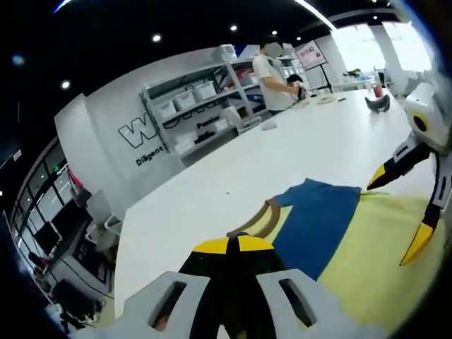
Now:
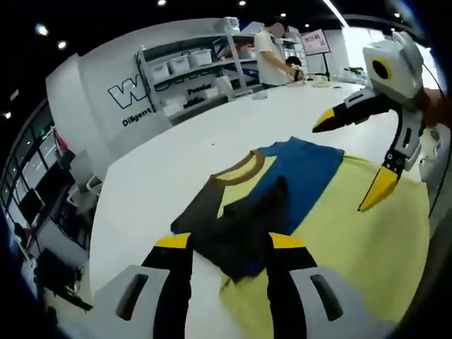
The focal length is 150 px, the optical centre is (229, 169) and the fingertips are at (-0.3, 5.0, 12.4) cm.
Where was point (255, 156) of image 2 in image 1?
[270, 207]
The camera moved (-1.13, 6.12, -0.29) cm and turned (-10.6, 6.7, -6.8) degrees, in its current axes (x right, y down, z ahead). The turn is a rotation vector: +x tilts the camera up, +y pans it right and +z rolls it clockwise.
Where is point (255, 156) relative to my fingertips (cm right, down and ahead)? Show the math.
Match in image 1: (270, 207)
Lens distortion: too large to triangulate
Estimated depth ≈ 34.6 cm
Right of the camera = (x − centre x) × depth / focal length = (255 − 229) × 34.6 / 150 = 6.0 cm
Down from the camera = (y − centre y) × depth / focal length = (156 − 169) × 34.6 / 150 = -3.0 cm
Offset = (right, down, depth) − fingertips = (6.0, -3.0, 34.6) − (-0.3, 5.0, 12.4) = (6.3, -8.0, 22.2) cm
Would closing now pinch that exact spot? no
